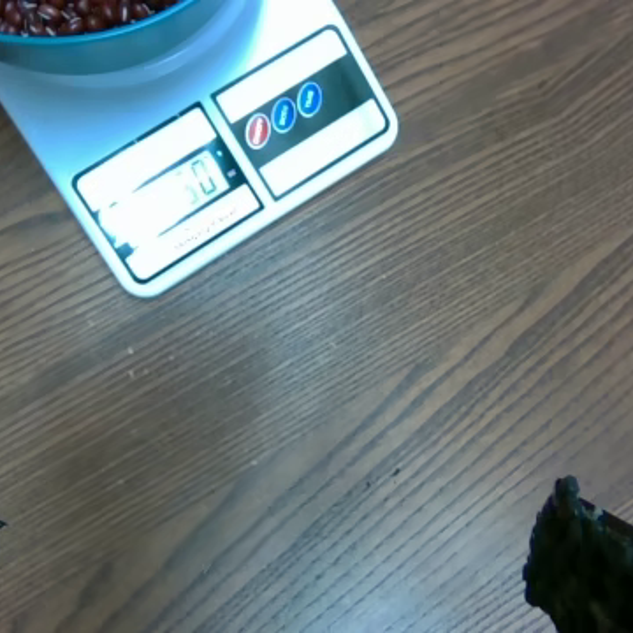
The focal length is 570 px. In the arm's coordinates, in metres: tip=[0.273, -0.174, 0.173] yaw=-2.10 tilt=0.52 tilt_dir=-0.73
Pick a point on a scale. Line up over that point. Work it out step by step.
Scale: at (187, 143)
Where the gripper would land: (227, 406)
Error right in the image: about -0.020 m
Error up in the image: about 0.120 m
Image right, in the arm's axes = (cos(yaw), sin(yaw)) = (cos(-2.10), sin(-2.10)) = (-0.505, -0.863)
Image up, in the arm's axes = (-sin(yaw), cos(yaw)) = (0.863, -0.505)
Move = error right * image right + error up * image up = -0.020 * (-0.505, -0.863) + 0.120 * (0.863, -0.505) = (0.114, -0.043) m
New position = tip + move = (0.273, -0.174) + (0.114, -0.043) = (0.387, -0.217) m
Length of the move = sqrt(0.114^2 + (-0.043)^2) = 0.122 m
Lined up before the move (within 0.02 m)? 0.122 >= 0.02, so no
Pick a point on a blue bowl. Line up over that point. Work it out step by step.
Blue bowl: at (108, 51)
Where the gripper would land: (227, 406)
Error right in the image: about -0.047 m
Error up in the image: about 0.134 m
Image right, in the arm's axes = (cos(yaw), sin(yaw)) = (cos(-2.10), sin(-2.10)) = (-0.505, -0.863)
Image up, in the arm's axes = (-sin(yaw), cos(yaw)) = (0.863, -0.505)
Move = error right * image right + error up * image up = -0.047 * (-0.505, -0.863) + 0.134 * (0.863, -0.505) = (0.139, -0.027) m
New position = tip + move = (0.273, -0.174) + (0.139, -0.027) = (0.412, -0.201) m
Length of the move = sqrt(0.139^2 + (-0.027)^2) = 0.142 m
Lined up before the move (within 0.02 m)? 0.142 >= 0.02, so no
